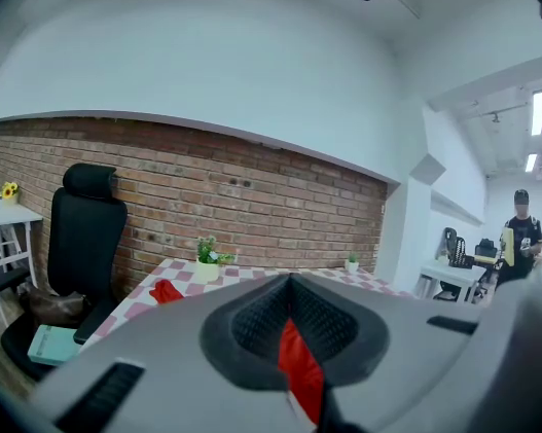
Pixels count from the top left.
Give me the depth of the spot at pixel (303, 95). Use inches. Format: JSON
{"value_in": 26.6}
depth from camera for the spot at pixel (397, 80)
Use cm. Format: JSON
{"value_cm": 83.9}
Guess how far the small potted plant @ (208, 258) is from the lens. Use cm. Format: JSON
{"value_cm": 61.7}
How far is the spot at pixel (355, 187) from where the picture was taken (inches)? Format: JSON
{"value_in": 38.0}
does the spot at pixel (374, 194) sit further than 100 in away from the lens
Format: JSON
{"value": false}
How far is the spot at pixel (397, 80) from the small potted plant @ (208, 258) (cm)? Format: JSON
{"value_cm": 200.9}
